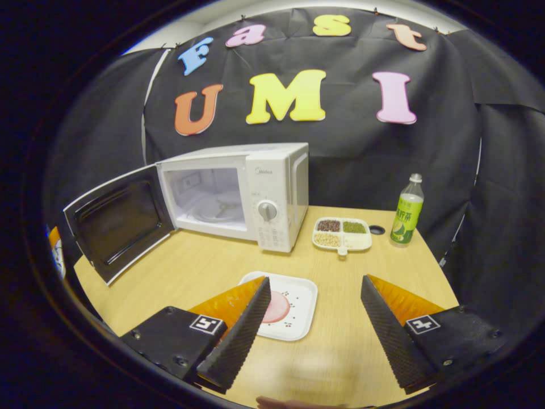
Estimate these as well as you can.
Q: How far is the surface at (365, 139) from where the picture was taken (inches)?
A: 22.6 in
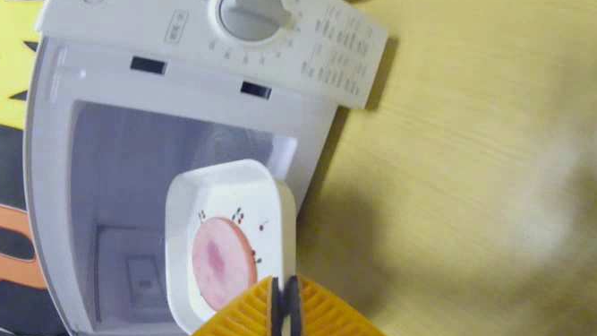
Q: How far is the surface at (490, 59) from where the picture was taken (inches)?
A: 5.9 in
